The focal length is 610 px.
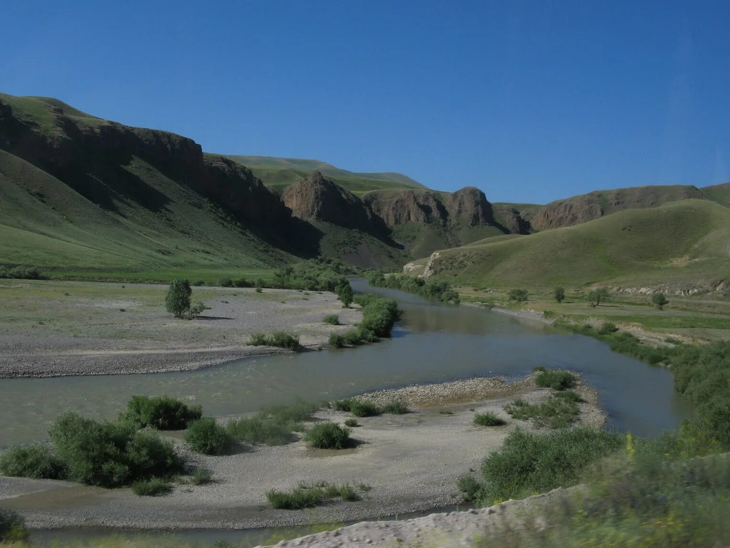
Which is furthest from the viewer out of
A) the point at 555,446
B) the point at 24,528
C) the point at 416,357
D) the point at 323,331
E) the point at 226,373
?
the point at 323,331

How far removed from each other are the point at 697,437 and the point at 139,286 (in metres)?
68.3

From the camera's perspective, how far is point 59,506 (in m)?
13.8

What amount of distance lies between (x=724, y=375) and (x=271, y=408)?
20.1m

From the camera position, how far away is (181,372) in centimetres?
3057

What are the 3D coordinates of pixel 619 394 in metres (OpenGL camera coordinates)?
(12.75, -6.03, -30.31)

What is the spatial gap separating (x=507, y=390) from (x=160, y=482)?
778 inches

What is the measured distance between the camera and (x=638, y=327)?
175ft

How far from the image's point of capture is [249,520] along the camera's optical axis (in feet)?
45.3

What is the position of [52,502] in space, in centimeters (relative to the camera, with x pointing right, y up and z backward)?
(-714, -524, -1390)

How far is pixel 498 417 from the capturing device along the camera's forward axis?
24093mm

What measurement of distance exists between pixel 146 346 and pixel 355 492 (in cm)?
2391

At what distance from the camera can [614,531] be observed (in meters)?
5.89

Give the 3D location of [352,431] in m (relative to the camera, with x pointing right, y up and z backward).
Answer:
(-0.43, -5.54, -21.31)

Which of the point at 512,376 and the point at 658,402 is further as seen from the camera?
the point at 512,376

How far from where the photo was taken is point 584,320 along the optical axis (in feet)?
198

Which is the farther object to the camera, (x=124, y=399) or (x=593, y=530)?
(x=124, y=399)

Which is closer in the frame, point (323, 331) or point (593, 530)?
point (593, 530)

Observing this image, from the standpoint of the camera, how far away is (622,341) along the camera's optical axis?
46973mm

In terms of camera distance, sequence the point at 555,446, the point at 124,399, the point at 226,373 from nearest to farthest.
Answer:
the point at 555,446
the point at 124,399
the point at 226,373

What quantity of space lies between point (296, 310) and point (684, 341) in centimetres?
3495

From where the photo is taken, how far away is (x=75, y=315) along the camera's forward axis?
44.6 meters

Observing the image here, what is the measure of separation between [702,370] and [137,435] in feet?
87.2
